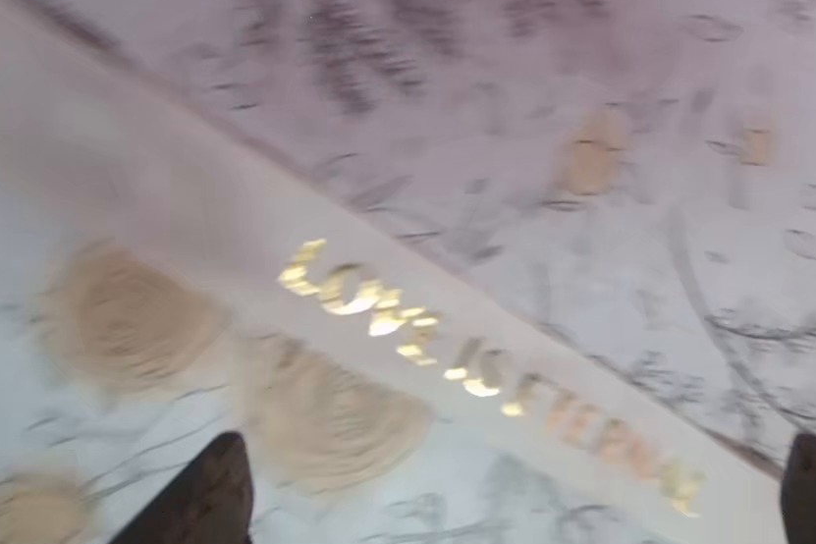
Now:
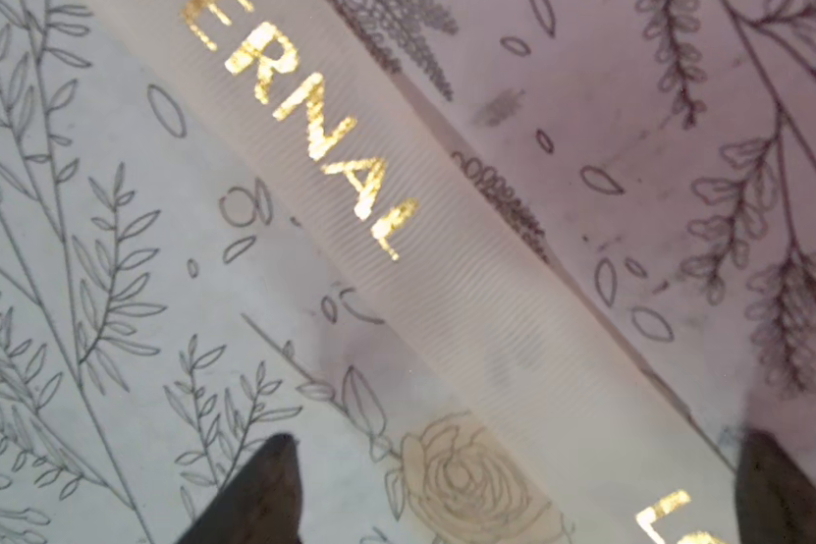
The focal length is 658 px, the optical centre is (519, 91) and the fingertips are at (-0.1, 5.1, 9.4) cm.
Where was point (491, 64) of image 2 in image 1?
out of view
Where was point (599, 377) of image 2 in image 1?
[207, 160]
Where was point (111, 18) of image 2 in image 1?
out of view
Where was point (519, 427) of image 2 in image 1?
[153, 236]
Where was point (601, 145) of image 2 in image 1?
out of view
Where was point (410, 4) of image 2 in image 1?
out of view
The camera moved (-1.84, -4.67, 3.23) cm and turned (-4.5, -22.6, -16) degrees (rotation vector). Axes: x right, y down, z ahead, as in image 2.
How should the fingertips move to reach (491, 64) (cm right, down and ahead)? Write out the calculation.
Same point in image 1: out of view, so can't triangulate
Estimated depth ≈ 8.6 cm
Right of the camera = (x − centre x) × depth / focal length = (491 − 519) × 8.6 / 658 = -0.4 cm
Down from the camera = (y − centre y) × depth / focal length = (64 − 91) × 8.6 / 658 = -0.4 cm
From the fingertips = (right, down, depth) − fingertips = (-0.4, -0.4, 8.6) − (-0.1, 5.1, 9.4) = (-0.3, -5.5, -0.8) cm
Between the fingers? no
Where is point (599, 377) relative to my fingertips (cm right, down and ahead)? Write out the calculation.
Same point in image 1: (207, 160)
Lens distortion: small
Corrected for the turn = (207, 160) rotated by (4.5, 22.6, 16) degrees = (485, 58)
Disparity in y = 58 − 377 = -319 px
Pixels from centre = 58 − 91 = -33 px
Depth = (focal length × move down − pixels from centre × move ahead) / disparity = (658 × (-4.67) − (-33) × 3.23) / (-319) = (-3072.86 − (-106.59)) / (-319) = -2966.27 / (-319) = 9.3 cm
Right of the camera ≈ 1.1 cm
Down from the camera ≈ 3.8 cm
From the fingertips = (right, down, depth) − fingertips = (1.1, 3.8, 9.3) − (-0.1, 5.1, 9.4) = (1.2, -1.3, -0.1) cm
Between the fingers? maybe
